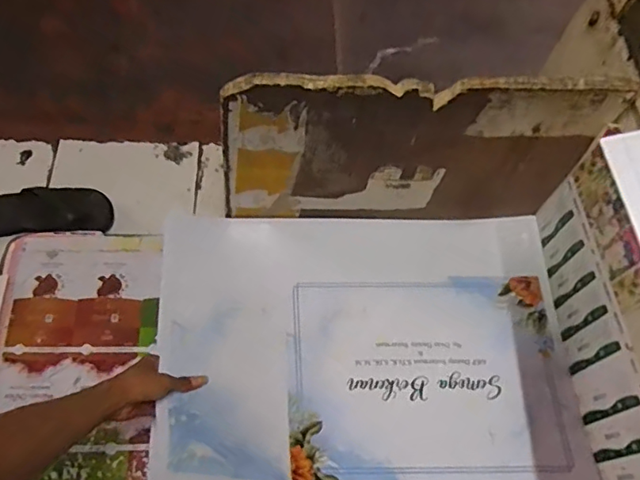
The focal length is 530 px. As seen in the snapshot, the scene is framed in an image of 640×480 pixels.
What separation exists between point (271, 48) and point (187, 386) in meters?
1.144

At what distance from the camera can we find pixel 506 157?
2.612ft

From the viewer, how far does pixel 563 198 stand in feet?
2.806

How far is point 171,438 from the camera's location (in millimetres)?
635

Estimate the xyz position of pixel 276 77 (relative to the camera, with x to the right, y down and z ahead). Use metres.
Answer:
(-0.052, -0.189, 0.629)

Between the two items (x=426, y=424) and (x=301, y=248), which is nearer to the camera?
(x=426, y=424)

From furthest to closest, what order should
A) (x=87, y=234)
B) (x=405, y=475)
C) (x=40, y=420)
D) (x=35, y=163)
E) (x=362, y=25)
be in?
(x=362, y=25) > (x=35, y=163) > (x=87, y=234) > (x=405, y=475) > (x=40, y=420)

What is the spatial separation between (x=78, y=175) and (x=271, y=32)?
0.734 meters

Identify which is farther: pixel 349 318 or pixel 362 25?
pixel 362 25

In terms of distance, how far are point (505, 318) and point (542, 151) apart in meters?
0.253

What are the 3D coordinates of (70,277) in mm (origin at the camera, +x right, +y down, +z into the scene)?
(-420, 63, 858)

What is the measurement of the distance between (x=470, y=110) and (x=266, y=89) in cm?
25.6

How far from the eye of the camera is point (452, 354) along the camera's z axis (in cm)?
81.2

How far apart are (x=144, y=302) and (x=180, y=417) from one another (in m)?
0.240

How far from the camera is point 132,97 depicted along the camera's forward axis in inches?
56.40

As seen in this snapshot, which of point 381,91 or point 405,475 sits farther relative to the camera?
point 405,475

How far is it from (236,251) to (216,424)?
0.893 ft

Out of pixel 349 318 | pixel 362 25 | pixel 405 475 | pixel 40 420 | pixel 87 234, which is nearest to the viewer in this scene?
pixel 40 420

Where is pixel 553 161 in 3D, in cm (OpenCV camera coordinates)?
(33.2, -11.1, 81.5)

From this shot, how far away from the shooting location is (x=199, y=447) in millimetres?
648

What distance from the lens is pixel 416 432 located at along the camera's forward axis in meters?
0.759

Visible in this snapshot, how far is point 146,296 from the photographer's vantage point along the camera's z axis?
2.792ft

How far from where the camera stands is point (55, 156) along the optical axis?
1.091 meters
